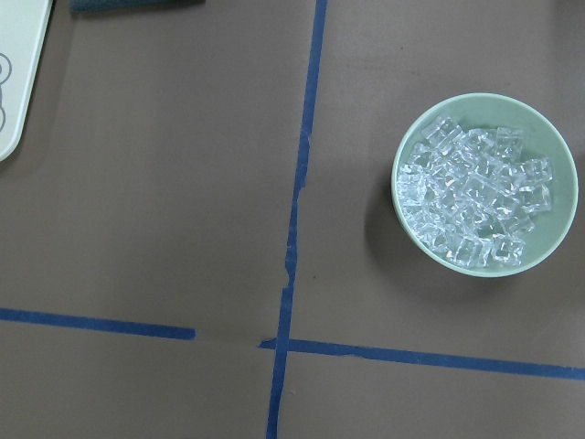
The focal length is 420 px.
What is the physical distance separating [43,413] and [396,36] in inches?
17.36

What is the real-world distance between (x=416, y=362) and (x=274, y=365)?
117 millimetres

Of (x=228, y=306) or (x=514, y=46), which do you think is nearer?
(x=228, y=306)

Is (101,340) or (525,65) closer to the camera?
(101,340)

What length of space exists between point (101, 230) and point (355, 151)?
228 millimetres

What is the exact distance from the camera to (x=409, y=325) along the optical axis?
13.92 inches

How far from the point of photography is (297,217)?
0.363m

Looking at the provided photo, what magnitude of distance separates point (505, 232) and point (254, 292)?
0.669ft

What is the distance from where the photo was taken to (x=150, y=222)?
0.361 metres

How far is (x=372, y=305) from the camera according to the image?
35.5cm

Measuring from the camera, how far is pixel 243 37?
0.380 m

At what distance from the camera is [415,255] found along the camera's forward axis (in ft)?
1.180

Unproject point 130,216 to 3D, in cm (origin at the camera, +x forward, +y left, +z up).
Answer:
(36.2, 14.0, 0.2)

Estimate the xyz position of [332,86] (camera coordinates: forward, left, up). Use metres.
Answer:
(0.375, -0.034, 0.117)

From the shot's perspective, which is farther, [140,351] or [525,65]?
[525,65]

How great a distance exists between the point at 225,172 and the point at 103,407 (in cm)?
21.8

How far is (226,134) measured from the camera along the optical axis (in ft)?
1.214

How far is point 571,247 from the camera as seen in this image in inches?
14.25

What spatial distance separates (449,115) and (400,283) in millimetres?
141

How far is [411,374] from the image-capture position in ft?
1.145

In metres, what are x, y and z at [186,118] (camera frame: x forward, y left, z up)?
(0.371, 0.094, 0.088)
